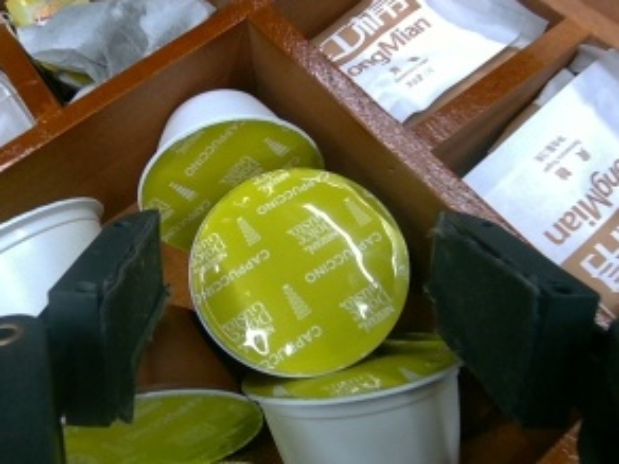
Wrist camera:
How wide does the hand have to open to take the cappuccino capsule?
(A) 84 mm (B) 52 mm
Answer:
B
